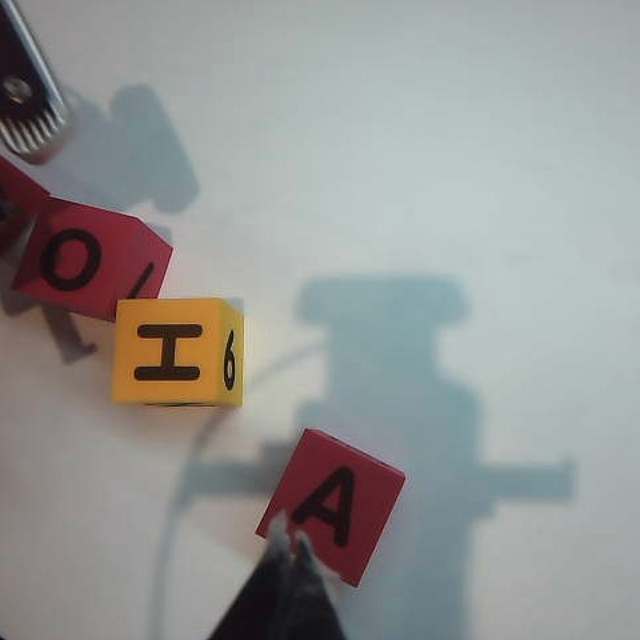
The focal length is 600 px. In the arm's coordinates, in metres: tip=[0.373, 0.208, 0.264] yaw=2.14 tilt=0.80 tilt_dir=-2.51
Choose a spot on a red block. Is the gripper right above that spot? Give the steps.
Red block: at (90, 256)
Going straight down, the gripper lands at: (354, 501)
Error right in the image ≈ -0.131 m
Error up in the image ≈ 0.112 m
Image right, in the arm's axes = (cos(yaw), sin(yaw)) = (cos(2.14), sin(2.14)) = (-0.539, 0.842)
Image up, in the arm's axes = (-sin(yaw), cos(yaw)) = (-0.842, -0.539)
Move = error right × image right + error up × image up = -0.131 × (-0.539, 0.842) + 0.112 × (-0.842, -0.539) = (-0.024, -0.171) m
Target = tip + move = (0.373, 0.208) + (-0.024, -0.171) = (0.349, 0.037) m
Distance to move = √((-0.024)² + (-0.171)²) = 0.173 m
Lined up (within 0.02 m)? 0.173 ≥ 0.02, so no
